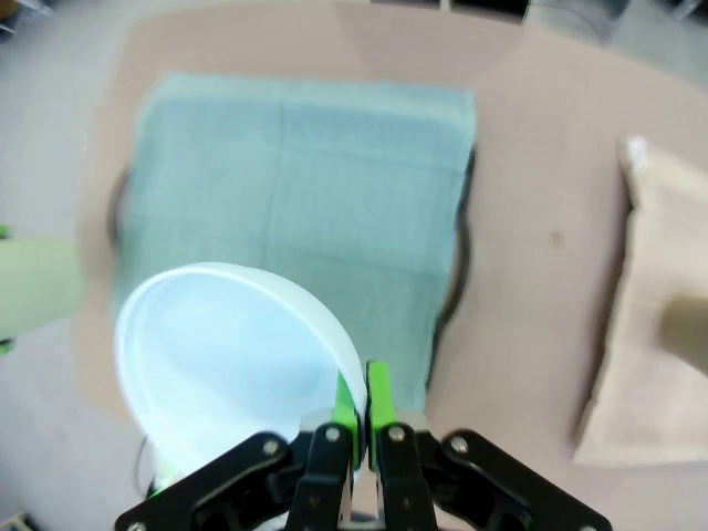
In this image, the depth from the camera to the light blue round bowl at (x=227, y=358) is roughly 6.1 in.
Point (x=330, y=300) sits 16.3 in from the camera.
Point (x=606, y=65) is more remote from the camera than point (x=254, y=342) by 7.7 in.
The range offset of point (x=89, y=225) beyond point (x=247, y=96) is 2.9 in.
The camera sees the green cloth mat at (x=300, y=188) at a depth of 16.2 in.
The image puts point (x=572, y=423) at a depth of 14.9 in.
